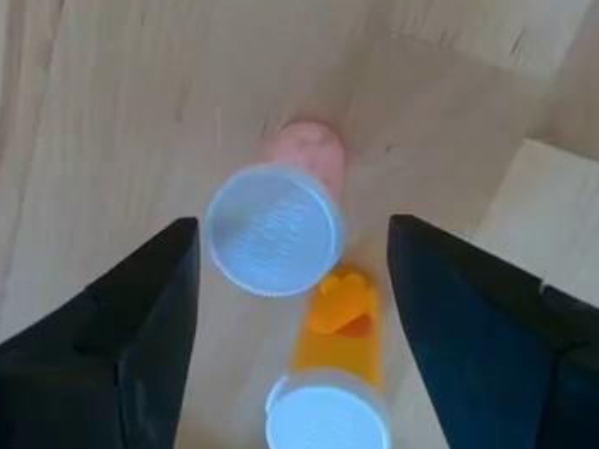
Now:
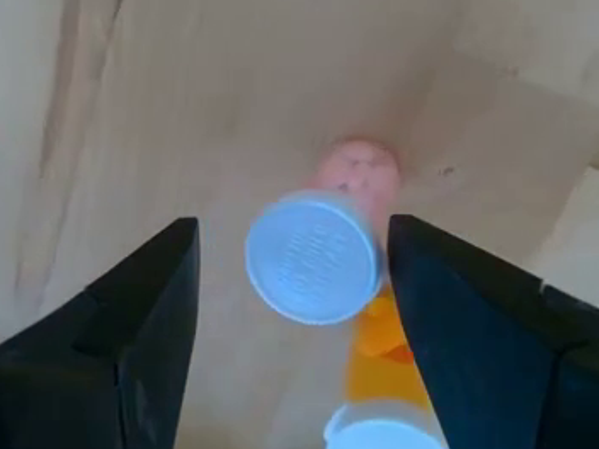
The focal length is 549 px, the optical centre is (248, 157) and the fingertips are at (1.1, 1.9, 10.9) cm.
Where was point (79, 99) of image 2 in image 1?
[29, 91]
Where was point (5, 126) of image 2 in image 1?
out of view
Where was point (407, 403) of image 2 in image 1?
[352, 375]
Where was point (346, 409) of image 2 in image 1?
[288, 377]
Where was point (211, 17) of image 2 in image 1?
[154, 6]
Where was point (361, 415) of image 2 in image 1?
[303, 383]
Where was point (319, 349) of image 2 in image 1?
[274, 320]
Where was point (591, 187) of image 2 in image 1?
[529, 158]
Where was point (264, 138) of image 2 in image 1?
[213, 121]
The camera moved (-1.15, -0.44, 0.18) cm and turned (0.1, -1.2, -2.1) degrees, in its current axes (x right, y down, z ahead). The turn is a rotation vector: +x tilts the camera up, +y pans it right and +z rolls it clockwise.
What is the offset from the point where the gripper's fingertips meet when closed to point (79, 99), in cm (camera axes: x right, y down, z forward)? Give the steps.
In image 1: (29, 91)
Lens distortion: small
Corrected for the turn = (29, 91) rotated by (-0.1, 1.2, 2.1) degrees = (45, 85)
Disparity in x = 45 - 79 = -34 px
Pixels from centre = 45 - 248 = -203 px
Depth = (focal length * move right - pixels from centre * move ahead) / disparity = (549 * (-1.15) - (-203) * 0.18) / (-34) = (-631.35 - (-36.54)) / (-34) = -594.81 / (-34) = 17.5 cm
Right of the camera = (x - centre x) * depth / focal length = (79 - 248) * 17.5 / 549 = -5.4 cm
Down from the camera = (y - centre y) * depth / focal length = (99 - 157) * 17.5 / 549 = -1.8 cm
From the fingertips = (right, down, depth) - fingertips = (-5.4, -1.8, 17.5) - (1.1, 1.9, 10.9) = (-6.5, -3.7, 6.6) cm
Would the fingertips close on that exact spot? no
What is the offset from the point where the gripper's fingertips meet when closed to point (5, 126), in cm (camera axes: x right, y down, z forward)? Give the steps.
In image 1: out of view, so can't triangulate
Depth by eye ~ 17.9 cm
Right of the camera = (x - centre x) * depth / focal length = (5 - 248) * 17.9 / 549 = -7.9 cm
Down from the camera = (y - centre y) * depth / focal length = (126 - 157) * 17.9 / 549 = -1.0 cm
From the fingertips = (right, down, depth) - fingertips = (-7.9, -1.0, 17.9) - (1.1, 1.9, 10.9) = (-9.0, -2.9, 7.0) cm
Would the fingertips close on that exact spot? no
